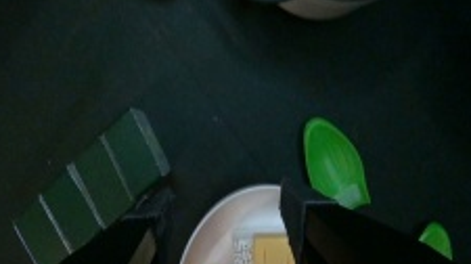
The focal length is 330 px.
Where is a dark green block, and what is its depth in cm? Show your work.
Position in the image: (36, 233)
Edges: (26, 246), (55, 229)
Size in pixels = sqrt((55 - 26)**2 + (246 - 229)**2) = 34 px
Physical size ~ 1.9 cm
Distance = focal length * physical size / size in pixels = 330 * 1.9 / 34 = 18.4 cm
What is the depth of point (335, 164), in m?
0.23
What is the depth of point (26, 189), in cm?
24.9
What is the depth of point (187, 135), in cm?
24.3
